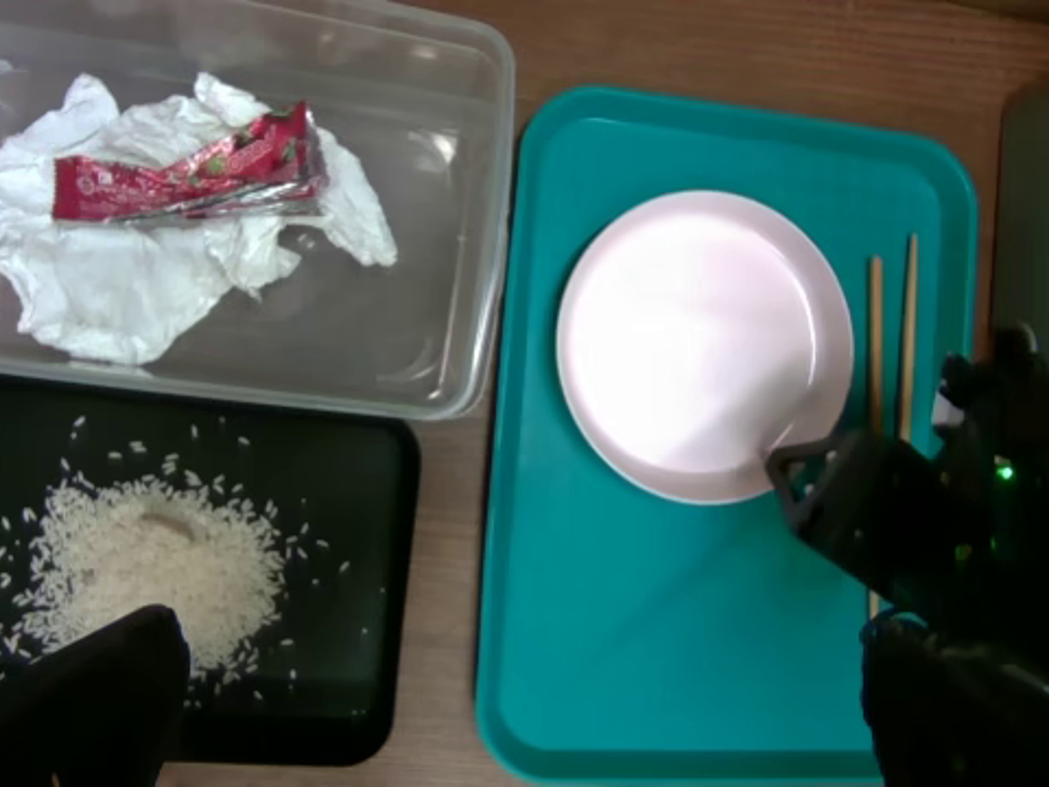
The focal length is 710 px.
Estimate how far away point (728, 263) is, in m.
0.45
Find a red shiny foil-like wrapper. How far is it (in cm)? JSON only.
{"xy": [256, 173], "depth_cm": 36.2}
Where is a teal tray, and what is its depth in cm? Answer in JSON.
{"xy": [669, 654], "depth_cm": 43.5}
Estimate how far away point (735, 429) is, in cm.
44.5
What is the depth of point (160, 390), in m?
0.35
